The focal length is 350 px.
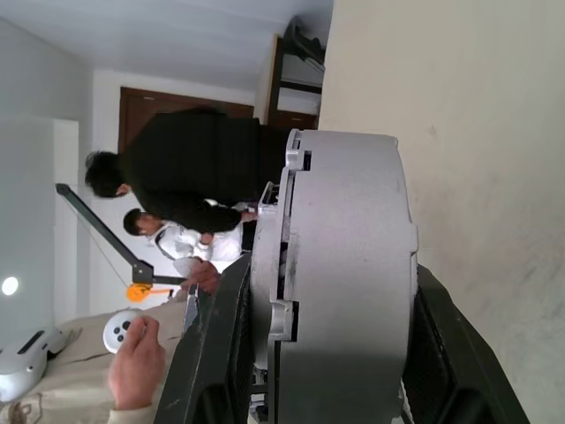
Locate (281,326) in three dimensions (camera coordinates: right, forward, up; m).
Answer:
(0.000, 0.068, -0.024)

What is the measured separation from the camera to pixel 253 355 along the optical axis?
0.08 m

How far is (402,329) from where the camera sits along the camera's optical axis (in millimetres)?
68

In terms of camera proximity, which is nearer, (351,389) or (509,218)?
(351,389)

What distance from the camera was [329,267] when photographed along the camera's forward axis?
68 mm

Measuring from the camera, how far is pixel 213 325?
67 millimetres

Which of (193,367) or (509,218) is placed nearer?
(193,367)

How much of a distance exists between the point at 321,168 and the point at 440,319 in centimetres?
4.1

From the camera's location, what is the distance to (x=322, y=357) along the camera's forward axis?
67mm

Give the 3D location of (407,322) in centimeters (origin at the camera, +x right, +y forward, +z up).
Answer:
(2.5, 6.8, -2.3)

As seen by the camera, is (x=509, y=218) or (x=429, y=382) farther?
(x=509, y=218)

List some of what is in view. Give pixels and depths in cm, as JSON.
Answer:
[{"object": "lid", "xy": [269, 266], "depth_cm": 7.5}]

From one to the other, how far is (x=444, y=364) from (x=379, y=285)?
0.060ft

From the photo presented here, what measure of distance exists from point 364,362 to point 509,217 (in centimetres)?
17.7

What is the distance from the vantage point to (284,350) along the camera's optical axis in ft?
0.22

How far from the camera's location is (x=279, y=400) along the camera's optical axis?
72mm

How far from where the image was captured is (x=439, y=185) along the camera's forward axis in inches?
10.55
